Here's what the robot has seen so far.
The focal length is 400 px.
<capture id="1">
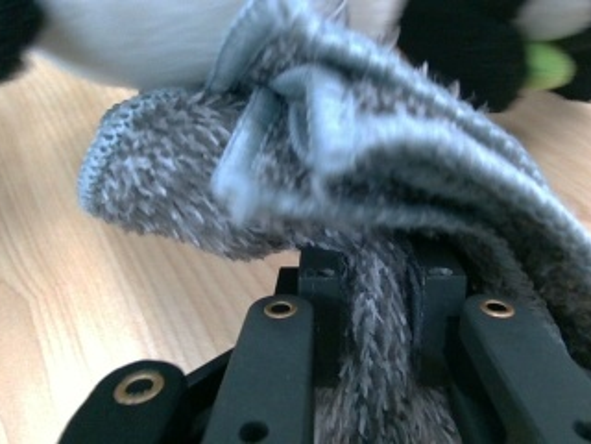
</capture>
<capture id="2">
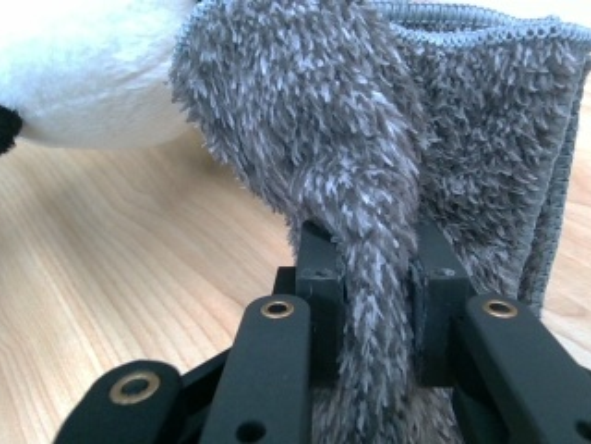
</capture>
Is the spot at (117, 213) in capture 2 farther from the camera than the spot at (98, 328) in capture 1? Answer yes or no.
Yes.

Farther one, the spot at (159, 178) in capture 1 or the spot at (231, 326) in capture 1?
The spot at (231, 326) in capture 1.

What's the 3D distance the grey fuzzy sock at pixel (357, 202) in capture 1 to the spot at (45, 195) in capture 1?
About 21.2 cm.

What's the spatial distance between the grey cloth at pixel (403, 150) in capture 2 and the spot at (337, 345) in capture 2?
About 4.3 cm.

